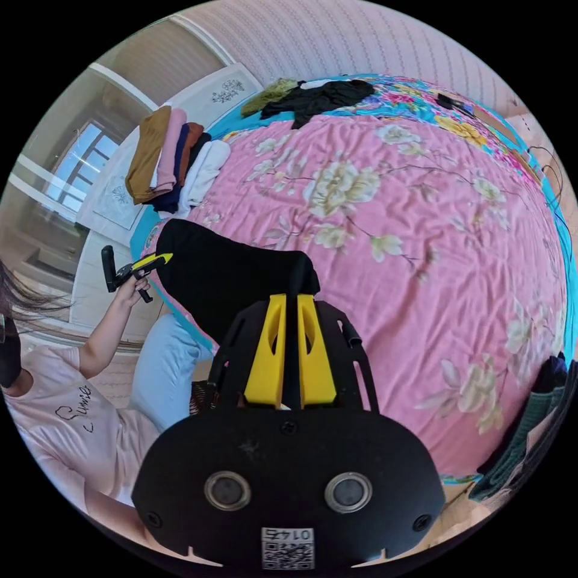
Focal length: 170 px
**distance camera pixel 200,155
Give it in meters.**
0.490 m.

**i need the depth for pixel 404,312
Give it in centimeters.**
23.2 cm.

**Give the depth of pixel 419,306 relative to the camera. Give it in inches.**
8.8 in.

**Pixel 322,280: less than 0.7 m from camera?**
Yep.

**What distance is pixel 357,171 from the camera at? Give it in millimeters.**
333 mm.

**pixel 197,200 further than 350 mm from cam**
Yep.

